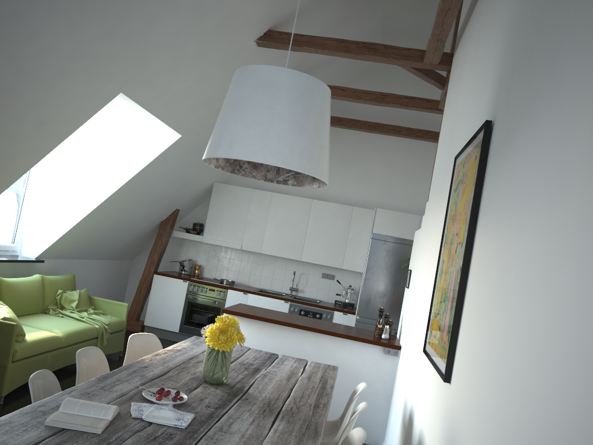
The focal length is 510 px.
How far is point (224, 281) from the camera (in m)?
7.588
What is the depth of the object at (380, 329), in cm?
489.4
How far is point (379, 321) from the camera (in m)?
4.947
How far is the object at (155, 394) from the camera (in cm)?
235.9
